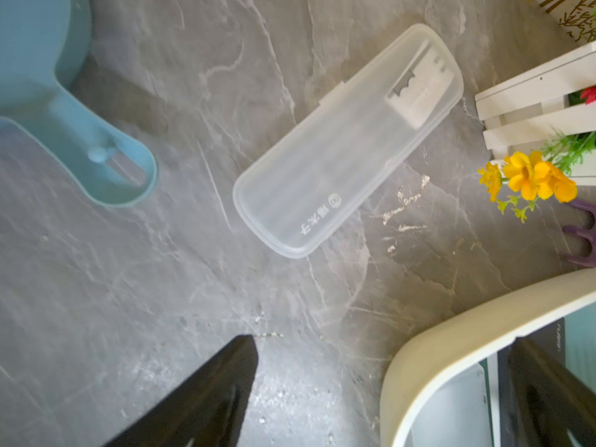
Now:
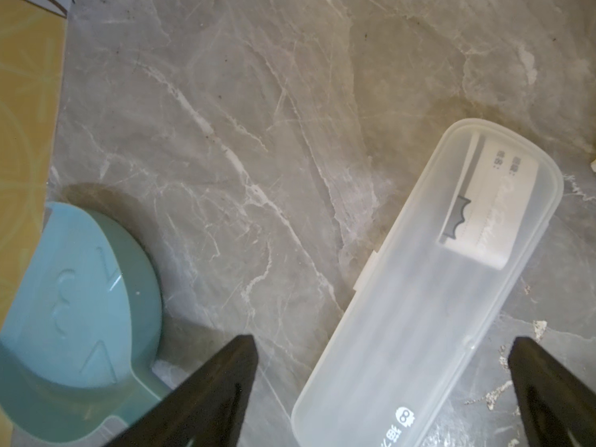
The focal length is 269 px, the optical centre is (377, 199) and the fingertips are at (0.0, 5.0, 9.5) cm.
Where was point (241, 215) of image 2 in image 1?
[221, 4]
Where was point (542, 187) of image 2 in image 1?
[452, 88]
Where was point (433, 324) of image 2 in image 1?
[363, 154]
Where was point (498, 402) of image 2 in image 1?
[390, 220]
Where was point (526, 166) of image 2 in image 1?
[448, 72]
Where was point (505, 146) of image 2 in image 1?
[441, 55]
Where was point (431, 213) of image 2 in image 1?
[385, 76]
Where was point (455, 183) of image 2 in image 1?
[408, 62]
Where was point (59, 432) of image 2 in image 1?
out of view
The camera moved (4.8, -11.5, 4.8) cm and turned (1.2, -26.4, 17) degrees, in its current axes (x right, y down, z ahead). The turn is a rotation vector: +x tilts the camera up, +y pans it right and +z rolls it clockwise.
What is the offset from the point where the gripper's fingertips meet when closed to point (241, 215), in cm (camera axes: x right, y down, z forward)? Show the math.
Same point in image 1: (221, 4)
Lens distortion: small, but non-square pixels can throw off triangulation
Depth by eye ≈ 19.0 cm
Right of the camera = (x - centre x) * depth / focal length = (241 - 377) * 19.0 / 269 = -9.6 cm
Down from the camera = (y - centre y) * depth / focal length = (215 - 199) * 19.0 / 269 = 1.1 cm
Offset = (right, down, depth) - fingertips = (-9.6, 1.1, 19.0) - (0.0, 5.0, 9.5) = (-9.6, -3.9, 9.5) cm
Between the fingers? no
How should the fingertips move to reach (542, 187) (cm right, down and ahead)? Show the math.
Same point in image 1: (452, 88)
Lens distortion: small
With the camera's turn undone = (452, 88) rotated by (-1.2, 26.4, -17) degrees = (564, 26)
Parallax in y = 26 - 187 = -161 px
Pixels from centre = 26 - 199 = -173 px
Depth = (focal length * move down - pixels from centre * move ahead) / parallax = (269 * (-11.5) - (-173) * 4.8) / (-161) = (-3093.5 - (-830.4)) / (-161) = -2263.1 / (-161) = 14.1 cm
Right of the camera = (x - centre x) * depth / focal length = (542 - 377) * 14.1 / 269 = 8.6 cm
Down from the camera = (y - centre y) * depth / focal length = (187 - 199) * 14.1 / 269 = -0.6 cm
Offset = (right, down, depth) - fingertips = (8.6, -0.6, 14.1) - (0.0, 5.0, 9.5) = (8.6, -5.6, 4.6) cm
Between the fingers? no
